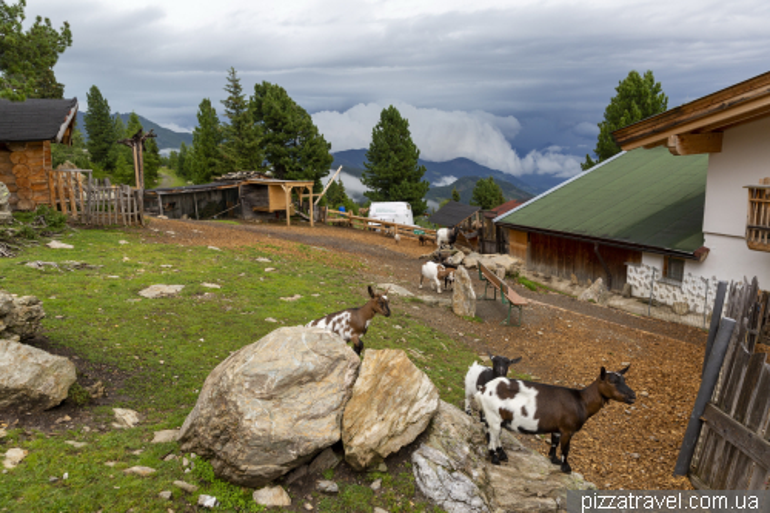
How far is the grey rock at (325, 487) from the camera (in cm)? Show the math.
Edges: (315, 485), (338, 487)
Actual span ≈ 27.9 cm
Apparent span = √((338 − 315)² + (487 − 485)²) = 23 px
Focal length ≈ 480 px
Distance = focal length × actual span ÷ apparent span = 480 × 27.9 ÷ 23 = 582.3 cm
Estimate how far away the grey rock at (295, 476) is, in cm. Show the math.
Edges: (283, 483), (308, 467)
Actual span ≈ 36.2 cm
Apparent span = √((308 − 283)² + (483 − 467)²) = 30 px
Distance = focal length × actual span ÷ apparent span = 480 × 36.2 ÷ 30 = 579.2 cm
